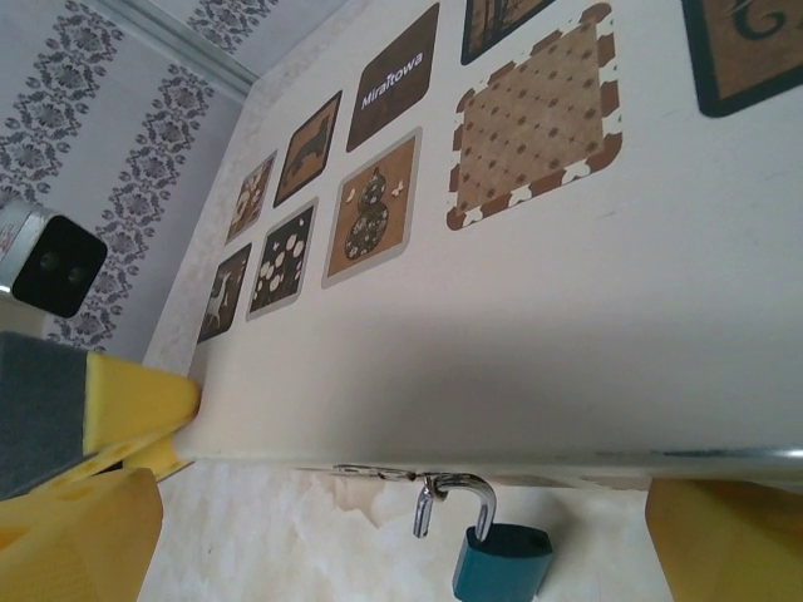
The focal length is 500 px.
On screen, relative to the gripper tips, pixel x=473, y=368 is higher.
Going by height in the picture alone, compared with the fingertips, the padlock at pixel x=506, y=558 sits lower.
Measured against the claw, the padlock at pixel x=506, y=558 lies right.
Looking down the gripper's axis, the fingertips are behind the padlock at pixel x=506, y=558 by 2 cm.
